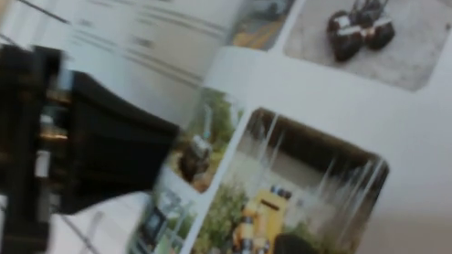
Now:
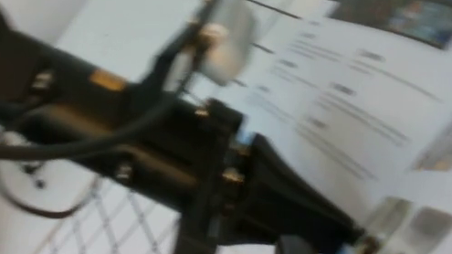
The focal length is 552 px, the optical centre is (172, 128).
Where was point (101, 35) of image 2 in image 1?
out of view
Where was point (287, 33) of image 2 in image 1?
out of view
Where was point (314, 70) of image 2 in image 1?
out of view
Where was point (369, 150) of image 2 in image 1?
[198, 58]
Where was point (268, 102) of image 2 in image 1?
[91, 33]
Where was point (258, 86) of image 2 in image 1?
[80, 21]
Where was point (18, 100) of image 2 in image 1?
moved
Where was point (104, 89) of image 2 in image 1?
moved
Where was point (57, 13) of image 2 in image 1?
out of view
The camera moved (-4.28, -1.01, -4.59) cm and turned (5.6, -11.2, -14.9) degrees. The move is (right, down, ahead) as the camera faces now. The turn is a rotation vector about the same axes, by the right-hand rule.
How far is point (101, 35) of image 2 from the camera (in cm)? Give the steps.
In image 1: out of view, so can't triangulate
Estimated depth ≈ 90.2 cm
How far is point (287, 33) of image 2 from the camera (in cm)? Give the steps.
In image 1: out of view, so can't triangulate
Estimated depth ≈ 47.3 cm
